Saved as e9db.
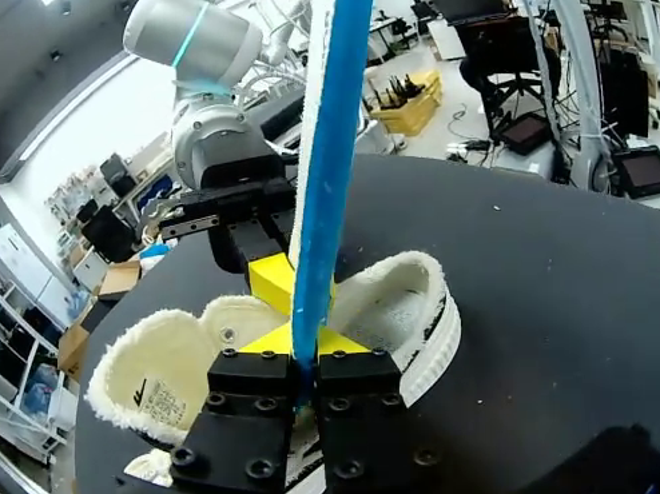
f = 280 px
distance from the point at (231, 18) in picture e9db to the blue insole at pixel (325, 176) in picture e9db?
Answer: That's roughly 29.2 centimetres.
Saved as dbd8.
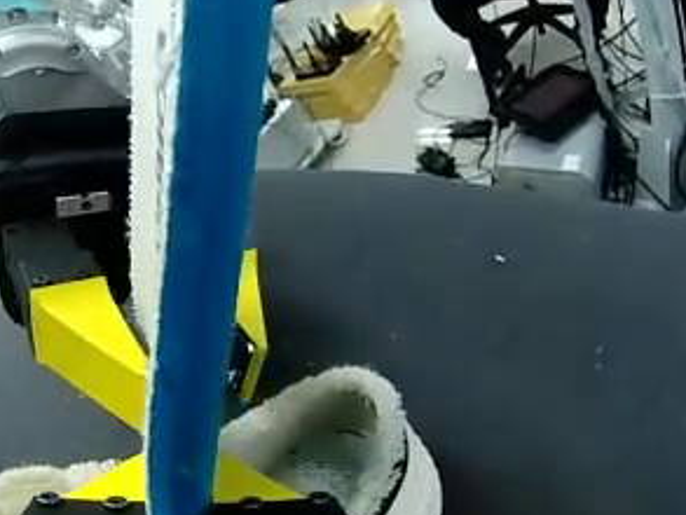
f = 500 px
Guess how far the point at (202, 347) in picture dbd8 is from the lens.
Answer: It's 5.8 centimetres away.
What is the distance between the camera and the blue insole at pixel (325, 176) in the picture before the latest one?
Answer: Close to 5.9 centimetres.
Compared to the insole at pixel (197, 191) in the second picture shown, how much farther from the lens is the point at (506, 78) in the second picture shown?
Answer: The gap is 174.9 centimetres.
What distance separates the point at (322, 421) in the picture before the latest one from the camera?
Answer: About 6.5 centimetres from the camera.
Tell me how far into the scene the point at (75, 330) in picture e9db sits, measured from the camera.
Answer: Estimated at 109.6 centimetres.
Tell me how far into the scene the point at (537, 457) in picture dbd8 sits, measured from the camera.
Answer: Somewhere near 16.7 centimetres.
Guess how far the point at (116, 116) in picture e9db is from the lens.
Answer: Roughly 308.8 centimetres.
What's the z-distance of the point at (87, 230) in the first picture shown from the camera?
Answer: About 230.2 centimetres.
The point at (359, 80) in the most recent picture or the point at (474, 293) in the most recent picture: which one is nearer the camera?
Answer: I'd say the point at (474, 293) in the most recent picture.
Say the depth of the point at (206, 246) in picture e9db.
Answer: Its depth is about 46.2 centimetres.
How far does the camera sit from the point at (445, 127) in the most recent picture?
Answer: The camera is 182.9 centimetres from the point at (445, 127) in the most recent picture.
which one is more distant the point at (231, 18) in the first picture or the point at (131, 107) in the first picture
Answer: The point at (131, 107) in the first picture is further away.
